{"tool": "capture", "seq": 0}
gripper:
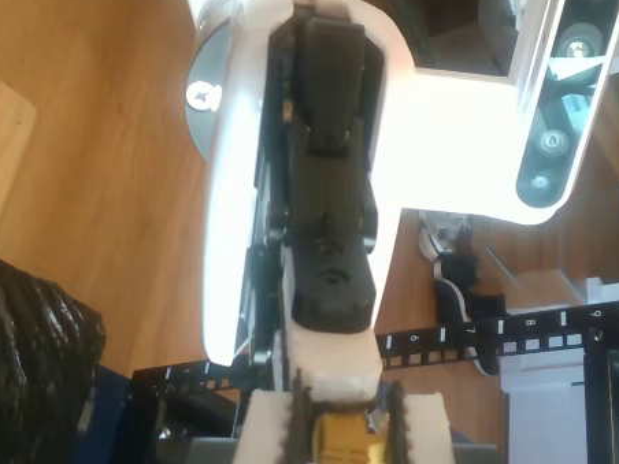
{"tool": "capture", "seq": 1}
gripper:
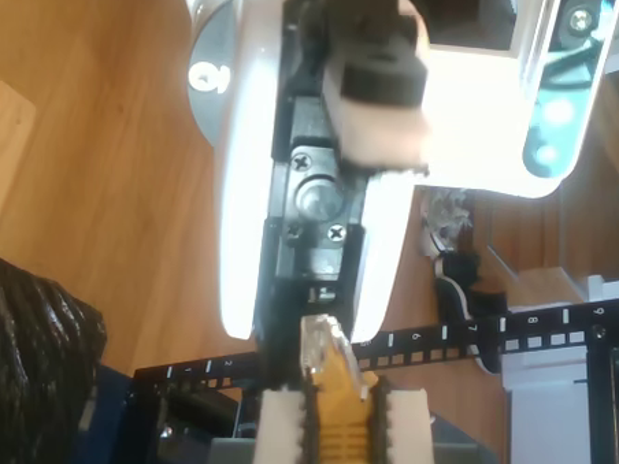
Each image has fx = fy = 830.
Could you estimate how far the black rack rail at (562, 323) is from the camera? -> 1.8 ft.
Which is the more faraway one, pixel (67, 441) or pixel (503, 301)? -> Pixel (503, 301).
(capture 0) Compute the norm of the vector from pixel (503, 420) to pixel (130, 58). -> 5.8 ft.
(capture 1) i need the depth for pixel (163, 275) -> 6.8 ft.
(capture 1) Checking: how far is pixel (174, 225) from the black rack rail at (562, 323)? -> 5.4 ft.
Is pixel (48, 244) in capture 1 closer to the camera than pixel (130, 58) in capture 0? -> Yes.
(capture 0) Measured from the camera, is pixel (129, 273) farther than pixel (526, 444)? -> No.
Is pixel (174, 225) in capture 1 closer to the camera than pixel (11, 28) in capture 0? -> No.
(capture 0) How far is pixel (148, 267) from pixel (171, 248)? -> 0.3 ft.
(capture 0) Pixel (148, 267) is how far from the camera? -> 6.7 ft.
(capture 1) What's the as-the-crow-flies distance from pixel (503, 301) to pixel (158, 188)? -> 5.2 ft.
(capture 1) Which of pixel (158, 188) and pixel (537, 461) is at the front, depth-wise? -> Pixel (158, 188).
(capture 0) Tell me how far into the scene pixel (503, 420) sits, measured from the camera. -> 9.6 ft.
